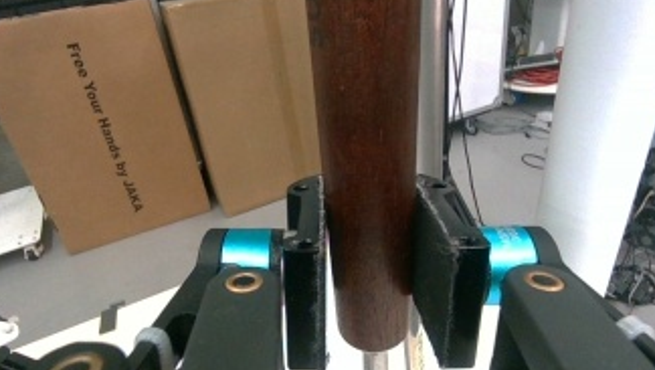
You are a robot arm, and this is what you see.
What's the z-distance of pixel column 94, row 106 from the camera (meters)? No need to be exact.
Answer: About 1.69 m from the camera.
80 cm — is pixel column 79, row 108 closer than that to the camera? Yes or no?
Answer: No
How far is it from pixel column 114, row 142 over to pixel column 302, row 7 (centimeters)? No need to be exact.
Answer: 94 cm
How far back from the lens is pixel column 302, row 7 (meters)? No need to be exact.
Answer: Pixel column 302, row 7 sits about 1.80 m away.
